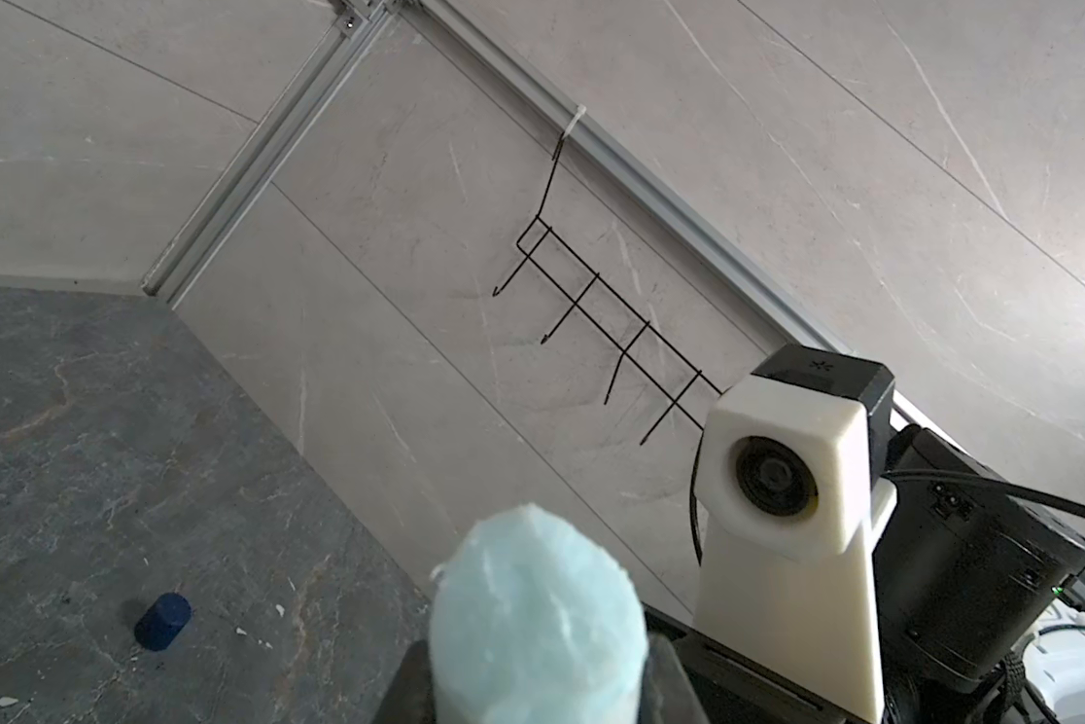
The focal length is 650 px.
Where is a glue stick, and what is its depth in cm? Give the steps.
Location: (538, 617)
Endpoints: (436, 716), (637, 716)
Apparent size = 637 - 436 = 201 px
Physical size ~ 2.0 cm
Depth = focal length * physical size / apparent size = 650 * 2.0 / 201 = 6.5 cm
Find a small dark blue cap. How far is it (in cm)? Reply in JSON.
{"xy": [168, 613], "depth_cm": 43.9}
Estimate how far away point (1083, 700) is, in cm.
35.1
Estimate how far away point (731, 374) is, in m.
0.710
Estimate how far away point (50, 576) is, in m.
0.424
